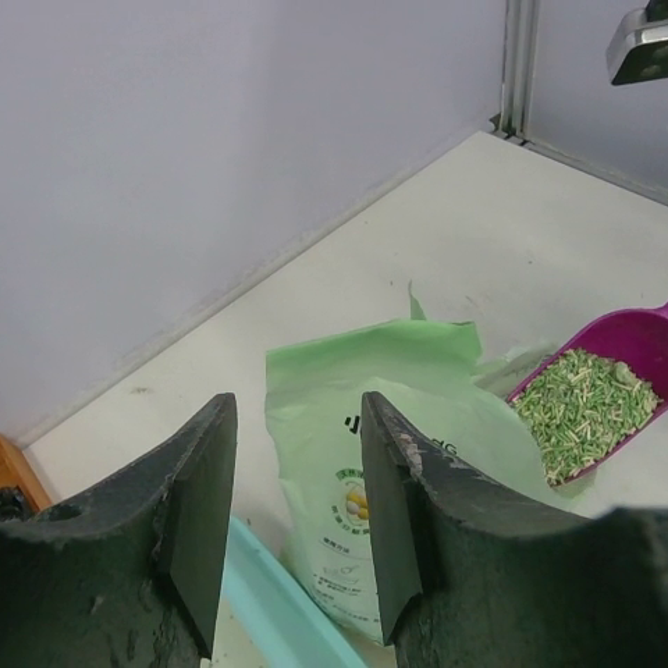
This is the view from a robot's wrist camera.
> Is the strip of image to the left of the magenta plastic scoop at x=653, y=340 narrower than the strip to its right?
no
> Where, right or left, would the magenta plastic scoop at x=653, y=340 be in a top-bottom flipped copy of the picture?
right
